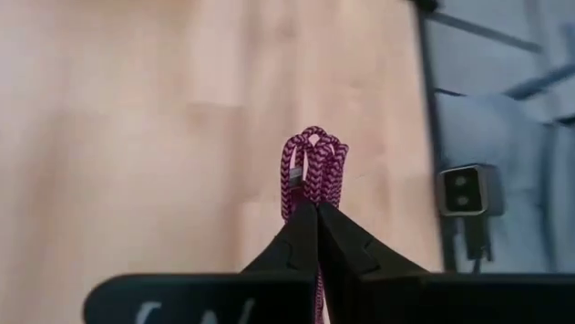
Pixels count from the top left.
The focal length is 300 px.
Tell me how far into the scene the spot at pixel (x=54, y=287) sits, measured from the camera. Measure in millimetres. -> 180mm.
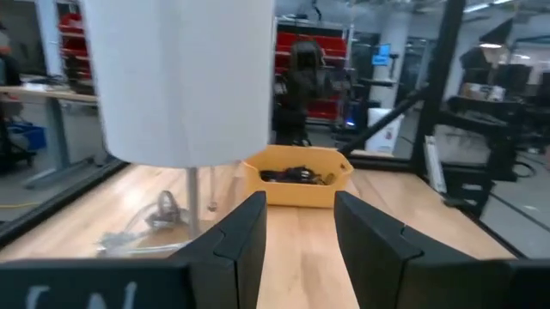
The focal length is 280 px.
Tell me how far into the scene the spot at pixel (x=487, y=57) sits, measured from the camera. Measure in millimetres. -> 3891mm.
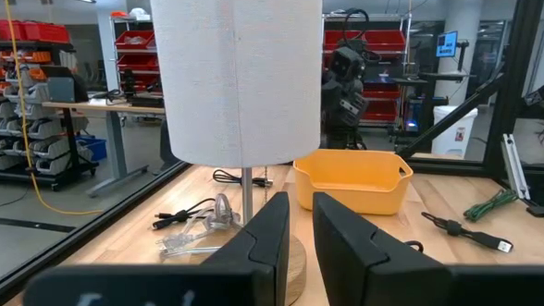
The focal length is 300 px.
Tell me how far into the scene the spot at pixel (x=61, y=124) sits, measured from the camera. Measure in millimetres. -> 2911mm.
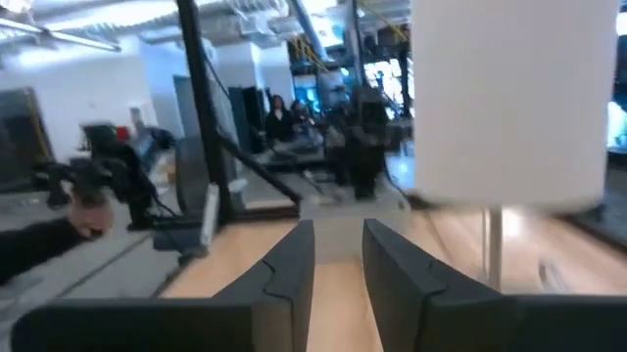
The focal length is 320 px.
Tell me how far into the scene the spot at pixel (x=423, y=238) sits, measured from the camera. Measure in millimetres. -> 619mm.
